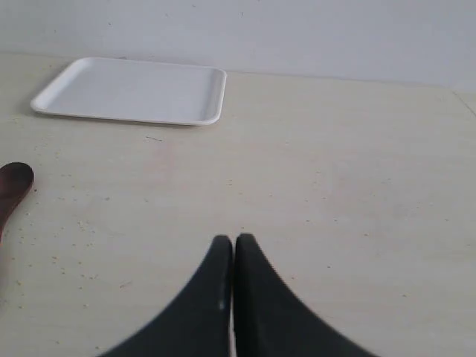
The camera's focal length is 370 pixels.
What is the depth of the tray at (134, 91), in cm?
55.4
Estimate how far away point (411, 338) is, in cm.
28.1
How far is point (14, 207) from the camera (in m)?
0.359
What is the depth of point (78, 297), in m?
0.291
